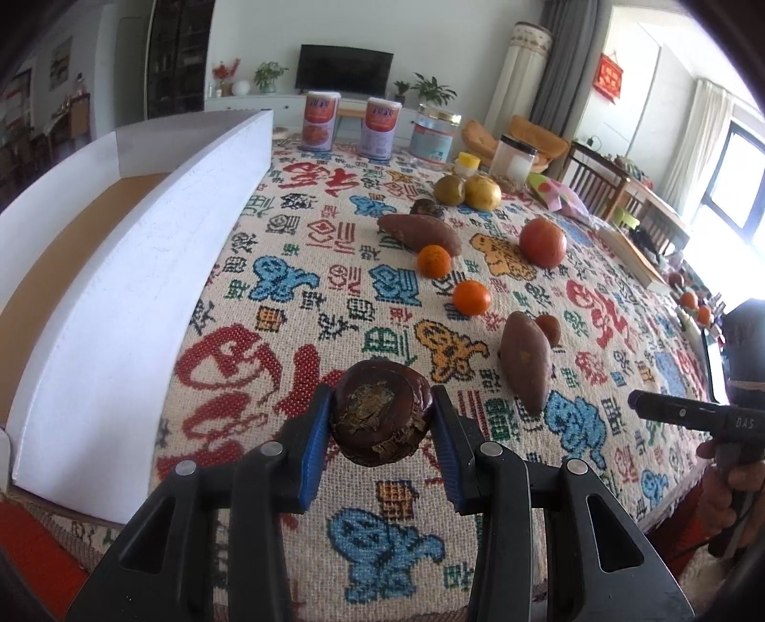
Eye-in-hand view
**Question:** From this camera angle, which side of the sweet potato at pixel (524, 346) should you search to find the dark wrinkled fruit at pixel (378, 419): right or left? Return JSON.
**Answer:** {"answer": "left"}

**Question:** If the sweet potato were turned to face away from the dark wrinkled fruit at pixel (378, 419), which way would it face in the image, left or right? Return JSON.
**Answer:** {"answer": "right"}

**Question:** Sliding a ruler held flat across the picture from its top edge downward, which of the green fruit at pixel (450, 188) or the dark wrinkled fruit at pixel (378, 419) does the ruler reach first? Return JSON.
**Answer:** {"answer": "the green fruit"}

